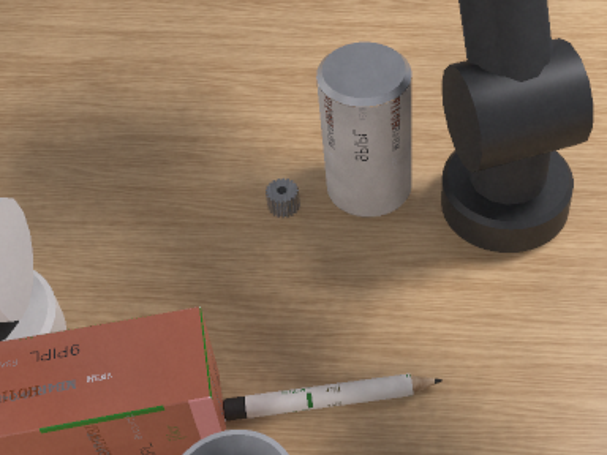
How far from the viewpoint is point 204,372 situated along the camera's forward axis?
24.24 inches

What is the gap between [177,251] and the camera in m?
0.780

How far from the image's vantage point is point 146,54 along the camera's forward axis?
0.929 m

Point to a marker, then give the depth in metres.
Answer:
(324, 395), 0.672 metres

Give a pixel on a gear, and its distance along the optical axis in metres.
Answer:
(283,198), 0.782 metres

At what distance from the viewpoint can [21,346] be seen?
639mm

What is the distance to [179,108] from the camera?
88.2 cm

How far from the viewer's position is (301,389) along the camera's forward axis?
677mm
